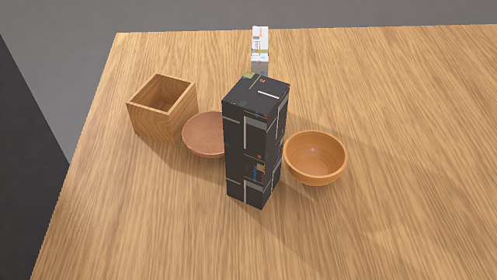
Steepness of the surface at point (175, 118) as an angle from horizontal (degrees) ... 90°
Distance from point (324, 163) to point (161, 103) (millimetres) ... 288 millimeters
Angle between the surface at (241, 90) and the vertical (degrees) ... 90°
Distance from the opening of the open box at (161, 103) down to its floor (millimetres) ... 59 millimeters
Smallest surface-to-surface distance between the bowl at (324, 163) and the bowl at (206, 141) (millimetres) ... 64 millimeters
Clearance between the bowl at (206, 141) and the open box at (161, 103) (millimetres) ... 7 millimeters
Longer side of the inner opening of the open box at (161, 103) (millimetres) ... 73 millimeters
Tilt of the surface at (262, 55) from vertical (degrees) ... 90°
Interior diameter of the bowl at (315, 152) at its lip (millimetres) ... 80 millimeters
